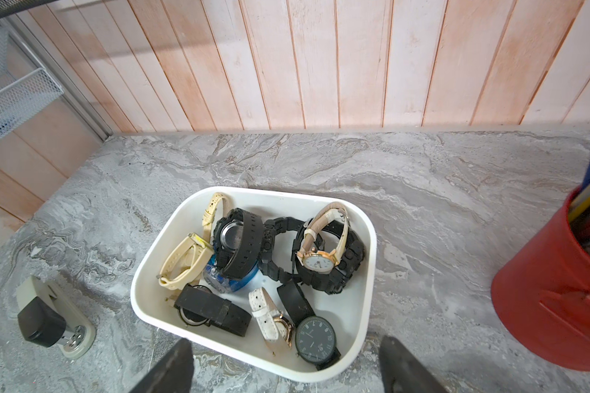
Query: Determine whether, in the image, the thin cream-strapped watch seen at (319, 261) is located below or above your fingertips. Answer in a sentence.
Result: In the image, the thin cream-strapped watch seen at (319, 261) is above the fingertips.
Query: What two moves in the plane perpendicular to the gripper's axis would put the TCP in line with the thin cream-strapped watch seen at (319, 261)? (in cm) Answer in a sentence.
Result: In gripper coordinates, pointing the fingers straight at the thin cream-strapped watch seen at (319, 261) calls for a shift of 2.7 centimeters right and 5.6 centimeters down.
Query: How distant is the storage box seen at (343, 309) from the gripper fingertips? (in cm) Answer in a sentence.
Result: Measured at the fingertips, my distance to the storage box seen at (343, 309) is 17.9 centimeters.
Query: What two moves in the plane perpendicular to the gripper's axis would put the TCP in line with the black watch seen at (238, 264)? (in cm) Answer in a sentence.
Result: In the tool frame, pointing the fingers straight at the black watch seen at (238, 264) calls for a shift of 5.4 centimeters left and 7.0 centimeters down.
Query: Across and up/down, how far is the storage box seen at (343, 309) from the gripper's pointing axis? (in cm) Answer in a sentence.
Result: Aligning the claw with the storage box seen at (343, 309) in the end effector's frame takes 5.6 centimeters right and 11.3 centimeters down.
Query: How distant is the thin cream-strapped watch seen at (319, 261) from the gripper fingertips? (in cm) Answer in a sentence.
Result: Measured at the fingertips, my distance to the thin cream-strapped watch seen at (319, 261) is 14.2 centimeters.
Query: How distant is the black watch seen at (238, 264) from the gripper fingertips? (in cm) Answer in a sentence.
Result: Measured at the fingertips, my distance to the black watch seen at (238, 264) is 16.6 centimeters.
